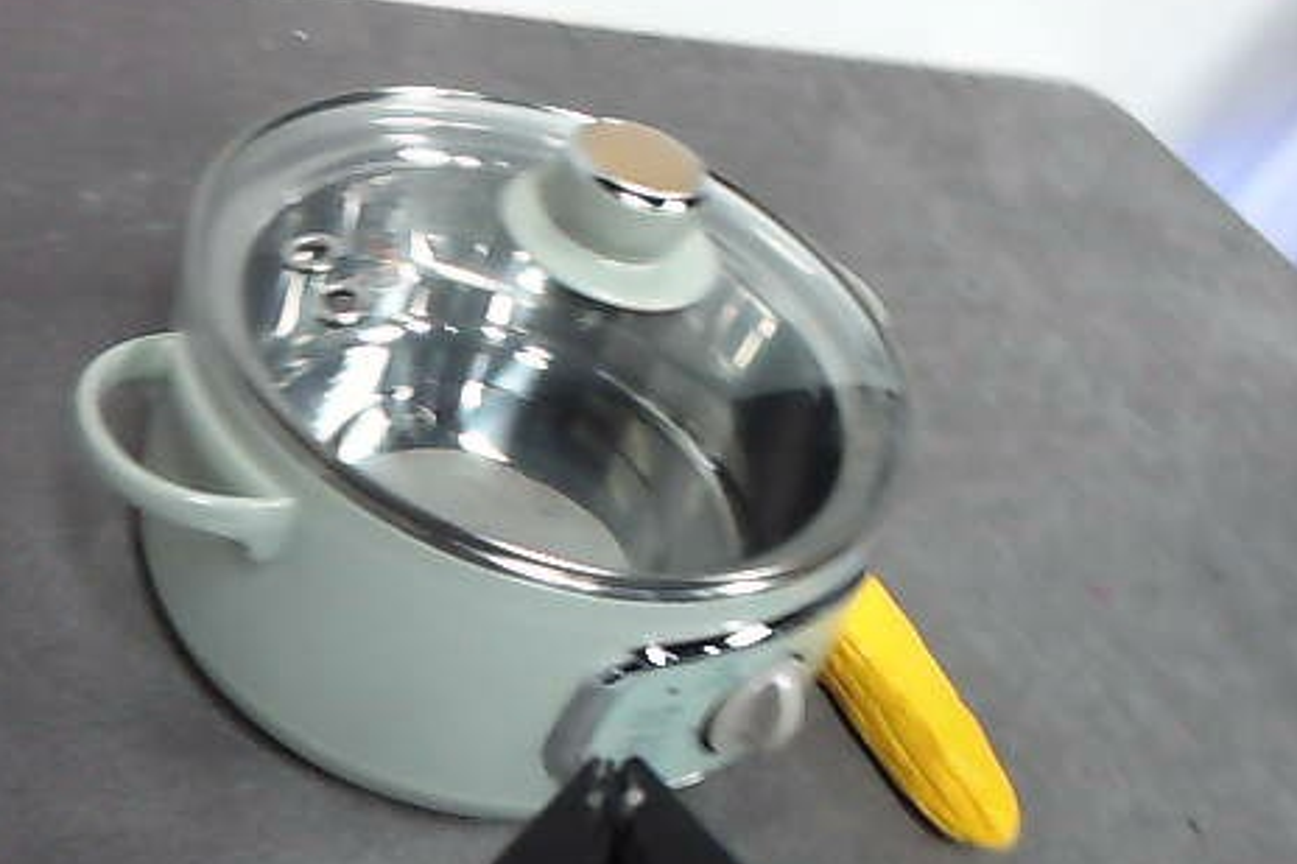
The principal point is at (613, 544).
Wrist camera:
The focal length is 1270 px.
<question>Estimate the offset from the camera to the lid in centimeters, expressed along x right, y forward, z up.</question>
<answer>-6.2, 49.6, 8.0</answer>
